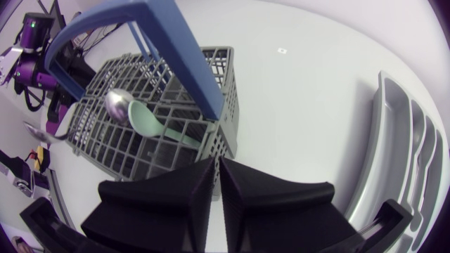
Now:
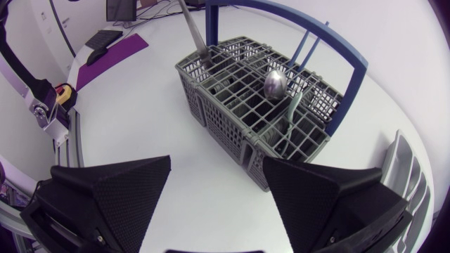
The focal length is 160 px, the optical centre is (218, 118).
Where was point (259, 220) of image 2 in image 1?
[210, 238]
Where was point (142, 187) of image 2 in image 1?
on the gripper
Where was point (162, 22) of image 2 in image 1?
[100, 47]
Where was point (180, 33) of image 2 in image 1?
[113, 53]
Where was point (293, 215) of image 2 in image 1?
on the gripper
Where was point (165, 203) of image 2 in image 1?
hidden
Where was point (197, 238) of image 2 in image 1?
out of view
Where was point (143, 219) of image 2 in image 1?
on the gripper
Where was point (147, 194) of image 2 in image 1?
on the gripper
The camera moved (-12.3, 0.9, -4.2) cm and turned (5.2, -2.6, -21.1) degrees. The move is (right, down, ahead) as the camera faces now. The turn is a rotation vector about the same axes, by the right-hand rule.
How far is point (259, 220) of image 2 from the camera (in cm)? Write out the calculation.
Same point in image 1: (210, 238)
Lens distortion: too large to triangulate
Depth ≈ 19.8 cm
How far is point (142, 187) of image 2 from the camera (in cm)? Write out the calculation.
Same point in image 1: it moves with the camera, so can't triangulate
Depth ≈ 6.4 cm
